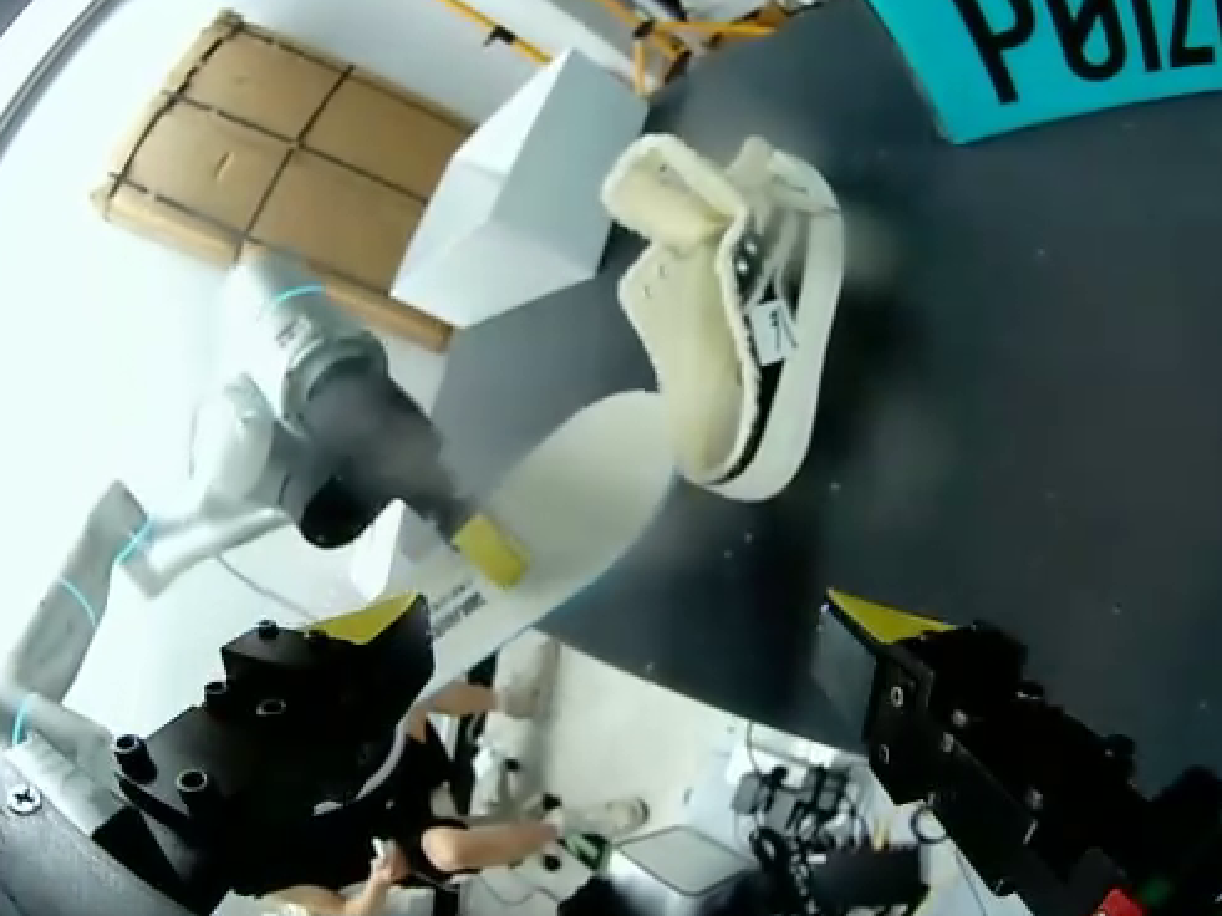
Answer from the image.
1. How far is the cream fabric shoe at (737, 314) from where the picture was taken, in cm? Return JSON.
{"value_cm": 27.2}
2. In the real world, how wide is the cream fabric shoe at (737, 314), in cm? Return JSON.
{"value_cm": 13.2}
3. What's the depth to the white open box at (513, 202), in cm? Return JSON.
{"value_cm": 50.6}
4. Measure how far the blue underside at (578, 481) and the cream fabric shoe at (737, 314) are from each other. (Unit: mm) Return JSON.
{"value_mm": 129}
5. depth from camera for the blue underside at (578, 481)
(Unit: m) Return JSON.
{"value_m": 0.303}
